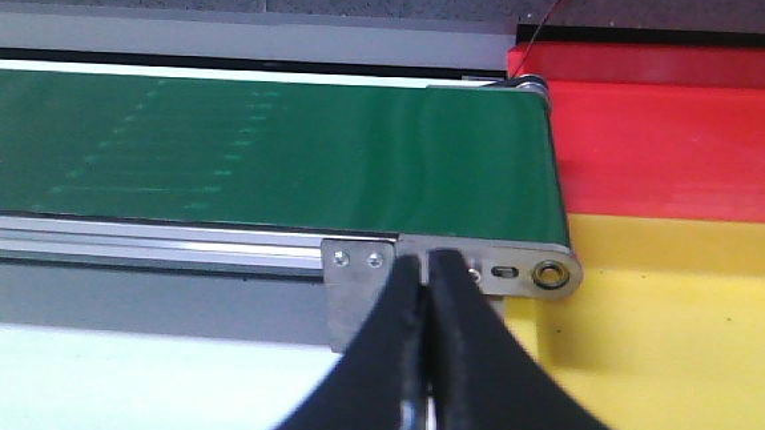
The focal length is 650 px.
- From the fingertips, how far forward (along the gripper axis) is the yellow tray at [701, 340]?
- 17.0 cm.
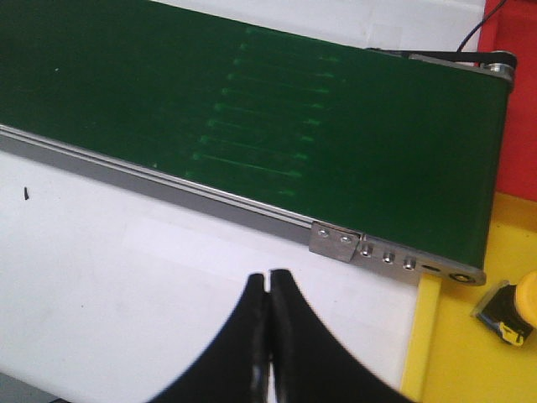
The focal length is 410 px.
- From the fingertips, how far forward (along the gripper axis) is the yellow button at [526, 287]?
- 11.5 cm.
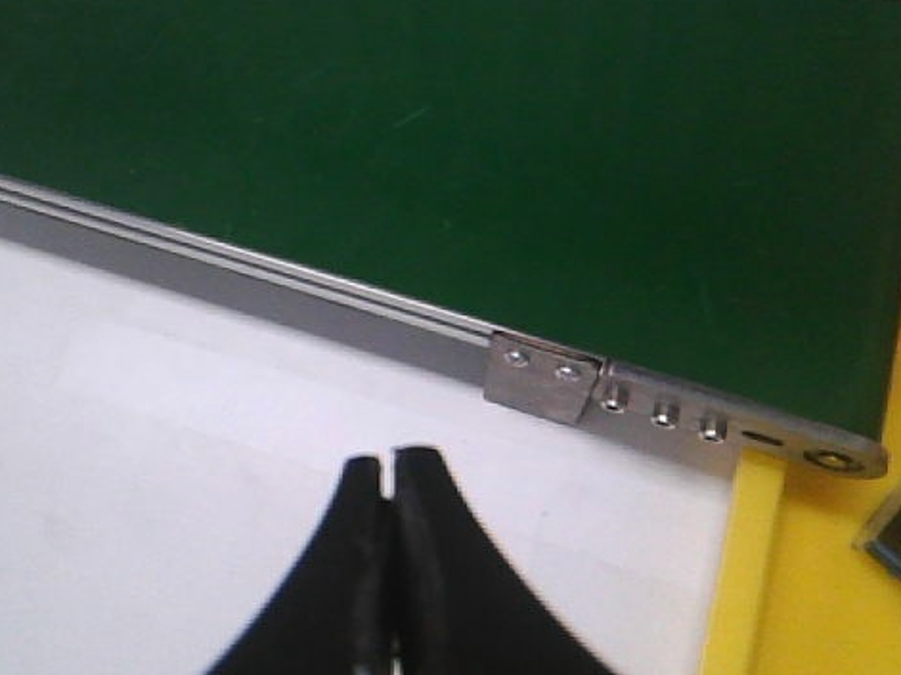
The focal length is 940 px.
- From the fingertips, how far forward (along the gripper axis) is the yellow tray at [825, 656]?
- 14.3 cm.
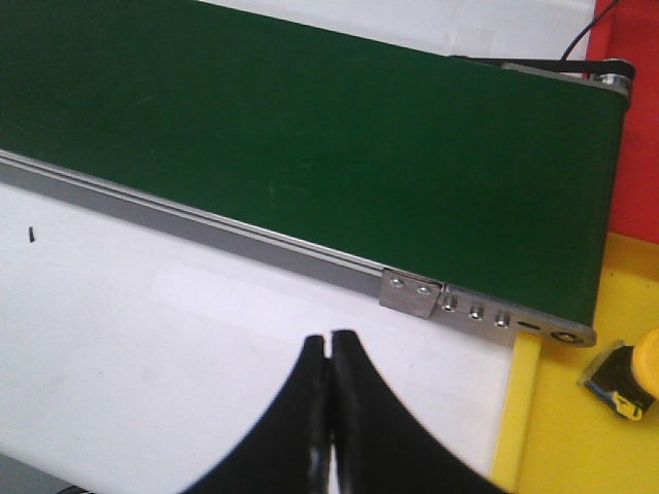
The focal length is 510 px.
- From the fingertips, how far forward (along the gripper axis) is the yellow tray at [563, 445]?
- 14.2 cm.
